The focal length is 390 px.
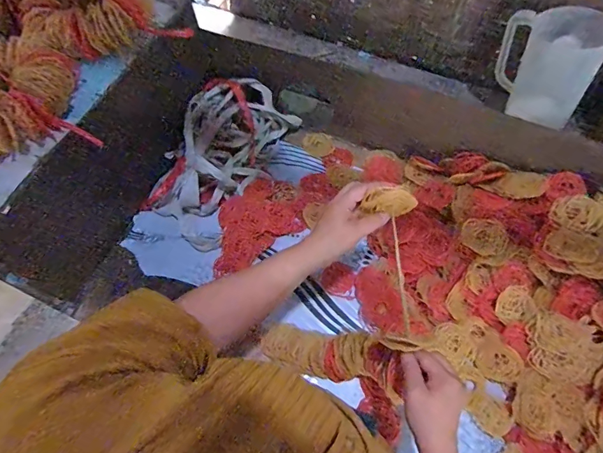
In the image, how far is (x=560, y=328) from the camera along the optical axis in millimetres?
573

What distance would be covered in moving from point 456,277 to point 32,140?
66.0 centimetres

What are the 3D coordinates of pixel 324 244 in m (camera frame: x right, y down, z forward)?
(0.027, 0.022, 0.473)

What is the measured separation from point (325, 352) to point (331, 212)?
0.24 meters

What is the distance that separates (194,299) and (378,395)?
32.9cm

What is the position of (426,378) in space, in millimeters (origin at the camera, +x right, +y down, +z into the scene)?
(142, 171, 447)

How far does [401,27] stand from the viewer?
747mm

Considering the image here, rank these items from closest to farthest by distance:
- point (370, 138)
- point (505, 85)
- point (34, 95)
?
point (34, 95) < point (505, 85) < point (370, 138)

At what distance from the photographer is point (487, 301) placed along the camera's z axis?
61.9 centimetres

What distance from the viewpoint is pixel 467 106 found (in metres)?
0.75

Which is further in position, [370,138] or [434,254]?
[370,138]

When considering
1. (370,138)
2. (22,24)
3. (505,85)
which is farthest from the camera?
(370,138)

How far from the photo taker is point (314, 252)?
18.64 inches

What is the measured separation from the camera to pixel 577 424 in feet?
1.77

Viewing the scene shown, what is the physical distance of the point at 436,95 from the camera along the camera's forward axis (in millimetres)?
772

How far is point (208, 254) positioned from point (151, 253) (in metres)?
0.11

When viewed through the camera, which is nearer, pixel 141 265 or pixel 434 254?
pixel 434 254

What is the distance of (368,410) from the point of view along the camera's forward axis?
1.948 feet

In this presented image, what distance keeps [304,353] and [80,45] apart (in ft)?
1.89

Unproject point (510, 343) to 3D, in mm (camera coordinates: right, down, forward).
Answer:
(315, 176, 595)

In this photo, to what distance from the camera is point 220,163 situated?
0.78m

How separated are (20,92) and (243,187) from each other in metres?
0.37
